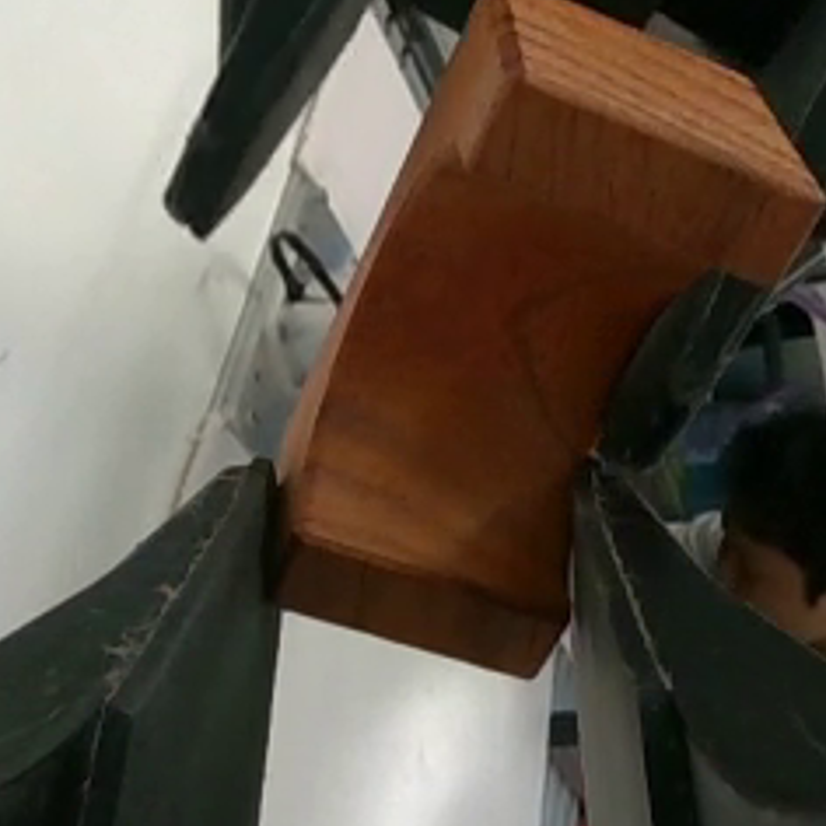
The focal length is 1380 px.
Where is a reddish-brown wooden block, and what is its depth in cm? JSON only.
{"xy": [596, 166], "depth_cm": 12.1}
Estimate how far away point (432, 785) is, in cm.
86.9
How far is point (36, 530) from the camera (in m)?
0.551
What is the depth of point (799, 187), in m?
0.120
